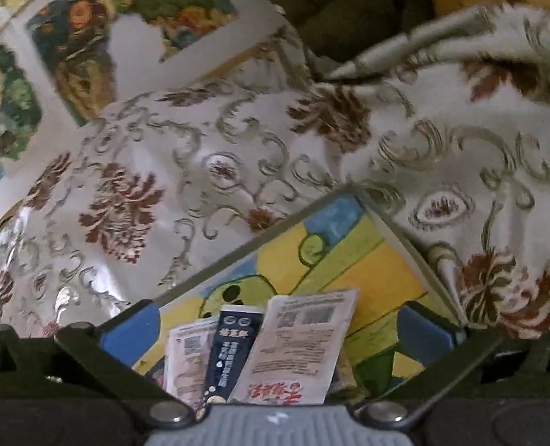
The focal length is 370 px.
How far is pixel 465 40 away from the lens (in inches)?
12.41

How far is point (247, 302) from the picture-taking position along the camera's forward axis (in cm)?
41.4

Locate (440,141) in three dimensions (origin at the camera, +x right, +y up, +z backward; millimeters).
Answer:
(161, 79, -332)

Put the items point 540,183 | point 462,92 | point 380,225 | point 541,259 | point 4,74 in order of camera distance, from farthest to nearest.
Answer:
point 4,74 → point 380,225 → point 462,92 → point 540,183 → point 541,259

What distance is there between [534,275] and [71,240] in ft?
2.093

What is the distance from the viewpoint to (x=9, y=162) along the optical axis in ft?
3.073

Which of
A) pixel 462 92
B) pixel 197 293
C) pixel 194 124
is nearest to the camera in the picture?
pixel 462 92

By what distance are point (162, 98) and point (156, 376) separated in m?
0.520

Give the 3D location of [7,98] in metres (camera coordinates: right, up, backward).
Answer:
(-0.794, 0.363, -0.848)

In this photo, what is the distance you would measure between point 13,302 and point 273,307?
0.531 metres

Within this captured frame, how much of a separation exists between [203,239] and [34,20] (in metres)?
0.860

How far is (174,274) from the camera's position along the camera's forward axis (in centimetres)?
48.5

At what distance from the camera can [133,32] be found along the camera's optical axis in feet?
2.755

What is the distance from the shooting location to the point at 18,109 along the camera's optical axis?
0.871m

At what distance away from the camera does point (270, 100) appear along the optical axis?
57.3cm

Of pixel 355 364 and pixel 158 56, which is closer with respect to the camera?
pixel 355 364

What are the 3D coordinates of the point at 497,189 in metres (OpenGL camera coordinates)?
(0.196, 0.029, -0.287)

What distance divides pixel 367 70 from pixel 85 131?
60.1 centimetres

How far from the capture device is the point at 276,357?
0.984 ft

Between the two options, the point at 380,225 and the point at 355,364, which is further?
the point at 380,225

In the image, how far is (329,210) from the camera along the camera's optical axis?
43.0 cm

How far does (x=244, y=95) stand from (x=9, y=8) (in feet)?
2.637

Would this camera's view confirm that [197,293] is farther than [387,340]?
Yes
